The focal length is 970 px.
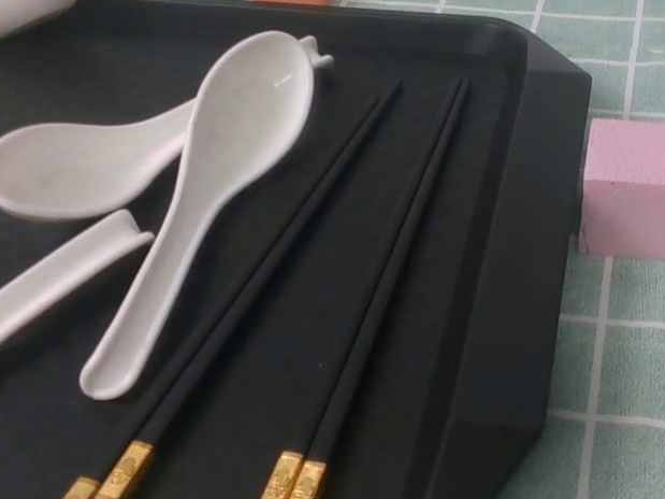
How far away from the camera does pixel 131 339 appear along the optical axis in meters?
0.313

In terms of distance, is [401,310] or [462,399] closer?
[462,399]

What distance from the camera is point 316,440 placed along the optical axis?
27.7 centimetres

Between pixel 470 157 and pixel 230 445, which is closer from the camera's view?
pixel 230 445

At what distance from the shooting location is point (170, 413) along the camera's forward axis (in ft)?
0.963

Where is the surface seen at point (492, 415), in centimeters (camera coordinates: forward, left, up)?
(25.4, -4.2, -4.4)

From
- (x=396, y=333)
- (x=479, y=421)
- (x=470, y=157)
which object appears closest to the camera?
(x=479, y=421)

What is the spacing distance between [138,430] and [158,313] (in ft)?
0.139

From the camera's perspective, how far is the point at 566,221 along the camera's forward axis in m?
0.306

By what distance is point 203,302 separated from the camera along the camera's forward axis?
327 millimetres

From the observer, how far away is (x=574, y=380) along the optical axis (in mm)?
292

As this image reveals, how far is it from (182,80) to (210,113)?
56 mm

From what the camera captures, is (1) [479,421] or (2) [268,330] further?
(2) [268,330]

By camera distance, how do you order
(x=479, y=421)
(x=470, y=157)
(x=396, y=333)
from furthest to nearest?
(x=470, y=157), (x=396, y=333), (x=479, y=421)

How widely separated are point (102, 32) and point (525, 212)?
237mm

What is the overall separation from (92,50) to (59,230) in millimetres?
120

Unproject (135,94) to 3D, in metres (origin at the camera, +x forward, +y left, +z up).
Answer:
(0.417, 0.081, 0.065)

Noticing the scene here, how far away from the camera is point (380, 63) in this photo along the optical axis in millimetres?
421

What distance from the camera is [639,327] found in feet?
0.996

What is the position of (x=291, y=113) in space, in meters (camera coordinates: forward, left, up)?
(0.388, 0.016, 0.054)

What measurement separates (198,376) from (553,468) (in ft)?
0.362

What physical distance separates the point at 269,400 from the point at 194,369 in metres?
0.027

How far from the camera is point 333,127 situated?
15.38 inches
